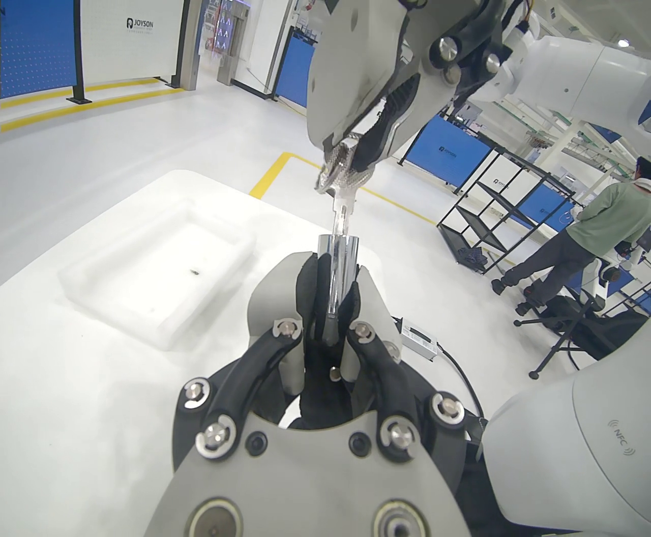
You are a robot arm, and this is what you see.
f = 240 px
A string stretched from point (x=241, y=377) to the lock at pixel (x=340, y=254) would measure 63 millimetres.
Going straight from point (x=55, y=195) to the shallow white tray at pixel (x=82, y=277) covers 1368 millimetres.
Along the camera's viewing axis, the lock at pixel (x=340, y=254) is 108 millimetres out.
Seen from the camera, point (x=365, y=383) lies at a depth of 77 millimetres.
